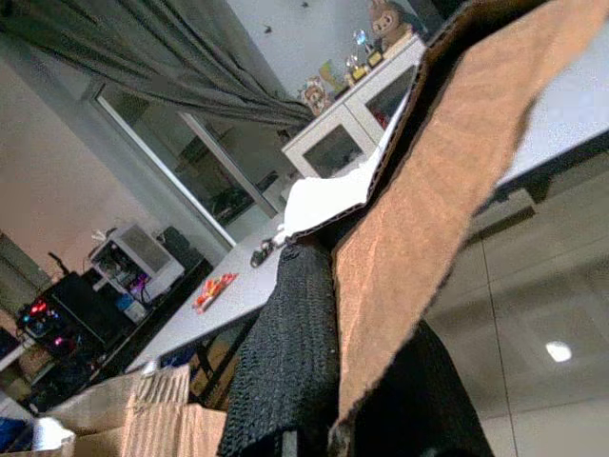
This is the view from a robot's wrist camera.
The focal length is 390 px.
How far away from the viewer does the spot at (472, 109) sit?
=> 7 cm
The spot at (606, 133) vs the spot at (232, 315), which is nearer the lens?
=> The spot at (606, 133)
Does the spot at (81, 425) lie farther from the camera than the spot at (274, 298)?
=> Yes
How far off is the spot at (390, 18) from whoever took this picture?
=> 162 cm
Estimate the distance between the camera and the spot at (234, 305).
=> 90 cm
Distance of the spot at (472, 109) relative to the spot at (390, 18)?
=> 180 cm
